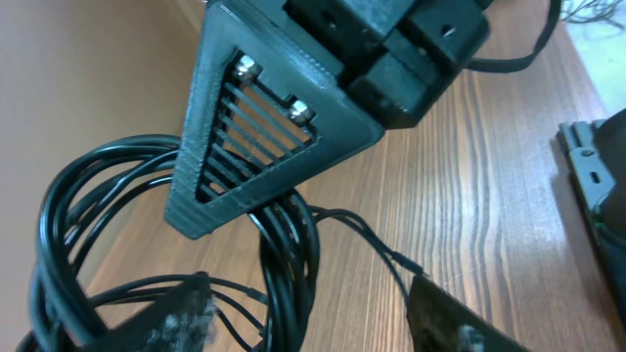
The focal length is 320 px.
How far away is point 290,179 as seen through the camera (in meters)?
0.107

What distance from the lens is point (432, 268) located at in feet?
1.224

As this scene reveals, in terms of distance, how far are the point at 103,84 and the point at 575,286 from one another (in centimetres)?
80.4

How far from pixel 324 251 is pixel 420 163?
19.1cm

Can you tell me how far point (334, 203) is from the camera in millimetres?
480

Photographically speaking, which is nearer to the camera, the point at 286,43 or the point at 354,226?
the point at 286,43

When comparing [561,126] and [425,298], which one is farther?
[561,126]

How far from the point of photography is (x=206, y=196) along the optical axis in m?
0.115

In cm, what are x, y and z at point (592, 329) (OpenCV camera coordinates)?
(25.8, 14.1, 29.0)

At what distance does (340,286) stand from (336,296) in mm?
14

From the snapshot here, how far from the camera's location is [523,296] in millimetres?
324

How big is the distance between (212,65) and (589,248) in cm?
41.2

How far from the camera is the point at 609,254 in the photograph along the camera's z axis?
0.985 ft

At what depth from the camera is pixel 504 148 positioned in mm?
437

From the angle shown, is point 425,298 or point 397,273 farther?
point 397,273

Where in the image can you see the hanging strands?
(284, 264)

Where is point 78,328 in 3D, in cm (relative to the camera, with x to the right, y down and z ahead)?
(-7.3, 4.7, 9.7)

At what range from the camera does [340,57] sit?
90 millimetres
